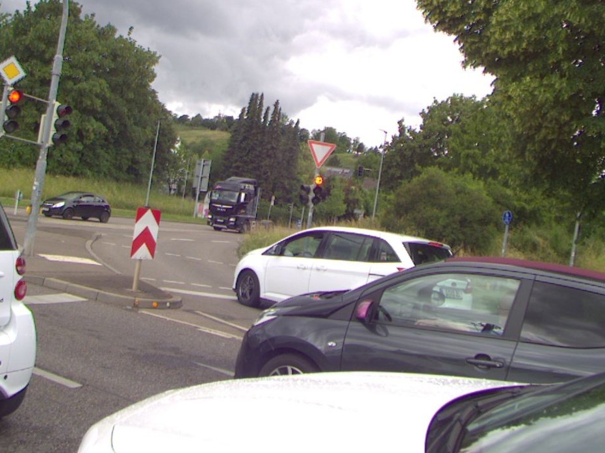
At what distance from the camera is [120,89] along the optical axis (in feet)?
195

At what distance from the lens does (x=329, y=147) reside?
18.6 metres

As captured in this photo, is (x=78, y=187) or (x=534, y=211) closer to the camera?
(x=534, y=211)

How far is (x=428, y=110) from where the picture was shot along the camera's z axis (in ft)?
160

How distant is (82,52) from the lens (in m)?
55.8

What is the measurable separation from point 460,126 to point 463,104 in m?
4.41

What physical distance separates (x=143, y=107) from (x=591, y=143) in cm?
5689

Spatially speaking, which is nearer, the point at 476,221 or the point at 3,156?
the point at 476,221

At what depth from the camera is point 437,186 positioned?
2852 centimetres

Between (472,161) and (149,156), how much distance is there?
124 feet

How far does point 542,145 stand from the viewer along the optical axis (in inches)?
495

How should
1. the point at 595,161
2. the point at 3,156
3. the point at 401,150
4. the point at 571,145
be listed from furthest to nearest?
the point at 3,156 → the point at 401,150 → the point at 595,161 → the point at 571,145

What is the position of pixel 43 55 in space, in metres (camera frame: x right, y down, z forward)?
(-23.34, -14.79, 55.47)

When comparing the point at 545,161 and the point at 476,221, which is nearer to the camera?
the point at 545,161

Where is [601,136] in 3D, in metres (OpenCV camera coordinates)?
(5.06, -1.48, 11.38)

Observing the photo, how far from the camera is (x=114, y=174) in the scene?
2373 inches

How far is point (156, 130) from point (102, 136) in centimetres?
1212

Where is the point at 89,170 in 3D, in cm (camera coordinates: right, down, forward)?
(-1971, -498, 5749)

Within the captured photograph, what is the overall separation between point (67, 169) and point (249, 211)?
20.6 meters

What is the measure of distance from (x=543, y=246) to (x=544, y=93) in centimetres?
2035

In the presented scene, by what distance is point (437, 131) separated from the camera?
144 feet

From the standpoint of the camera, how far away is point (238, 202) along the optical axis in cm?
4428

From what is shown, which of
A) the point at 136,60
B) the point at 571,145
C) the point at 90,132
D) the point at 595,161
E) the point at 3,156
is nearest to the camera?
the point at 571,145
